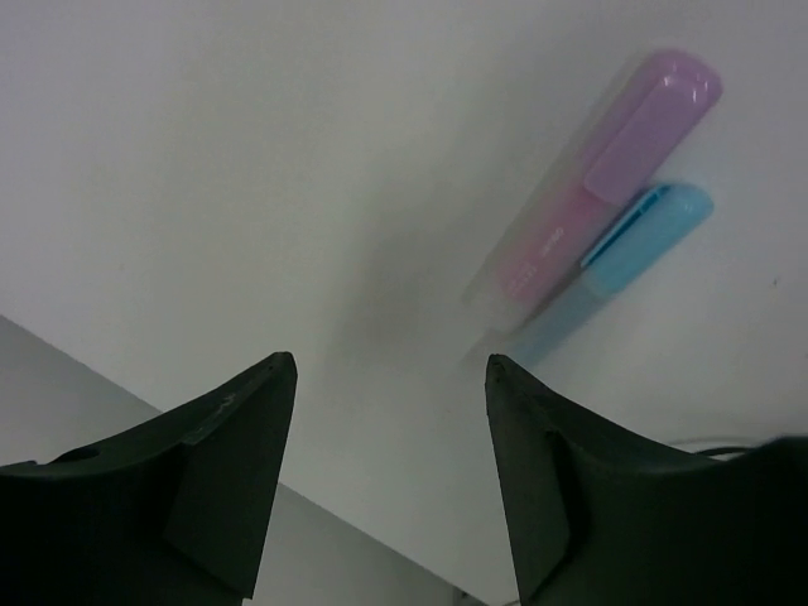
**Question:** Reading the picture as a north-up map, is the blue highlighter @ <669, 211> further south than the pink highlighter @ <672, 89>?
**Answer:** yes

**Question:** If the camera swivels sideways, in which direction, left or right, is the pink highlighter @ <672, 89> lost before it is ever centred?
**Answer:** left

**Question:** Which half, bottom or top, does the blue highlighter @ <669, 211> occupy after the frame is given a three-quarter turn anticlockwise?
**Answer:** bottom

**Question:** If I slice the image with a vertical cut through the gripper, which piece, right or left, would not contain the blue highlighter @ <669, 211>?
**Answer:** left

